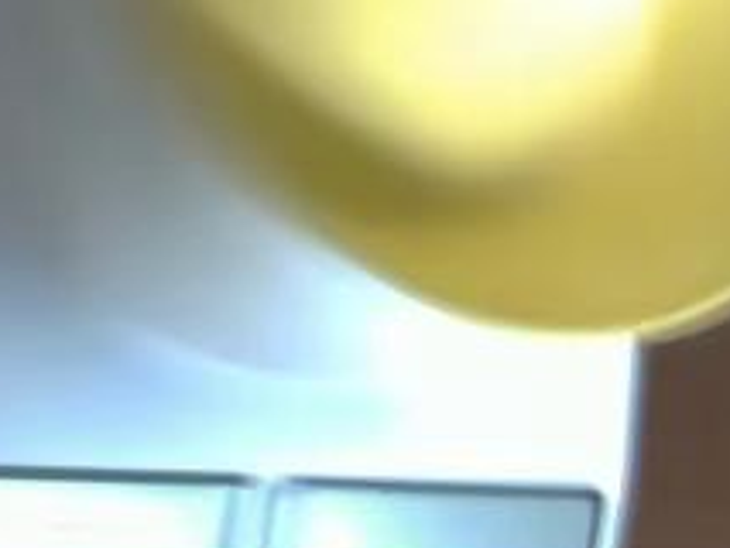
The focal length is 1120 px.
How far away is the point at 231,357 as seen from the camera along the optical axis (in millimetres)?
181

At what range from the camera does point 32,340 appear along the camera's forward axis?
6.52 inches

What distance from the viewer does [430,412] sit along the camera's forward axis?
199 millimetres

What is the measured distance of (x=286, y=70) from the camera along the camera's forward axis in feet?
0.586

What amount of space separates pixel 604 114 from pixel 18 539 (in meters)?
0.115

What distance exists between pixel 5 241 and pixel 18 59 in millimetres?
27

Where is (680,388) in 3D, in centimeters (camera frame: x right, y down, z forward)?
(6.8, 2.6, 25.6)

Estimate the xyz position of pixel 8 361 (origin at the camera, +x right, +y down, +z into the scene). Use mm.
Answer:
(-55, 13, 164)

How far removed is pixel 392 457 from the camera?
7.73 inches

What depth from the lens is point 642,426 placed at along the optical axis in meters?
0.251

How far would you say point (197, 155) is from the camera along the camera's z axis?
170mm

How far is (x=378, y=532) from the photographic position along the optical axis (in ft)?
0.644

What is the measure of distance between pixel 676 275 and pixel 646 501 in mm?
110

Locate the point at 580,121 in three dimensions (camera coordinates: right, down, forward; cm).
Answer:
(3.4, -2.4, 18.8)

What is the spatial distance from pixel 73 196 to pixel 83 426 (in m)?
0.036

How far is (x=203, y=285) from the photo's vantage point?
0.175 meters
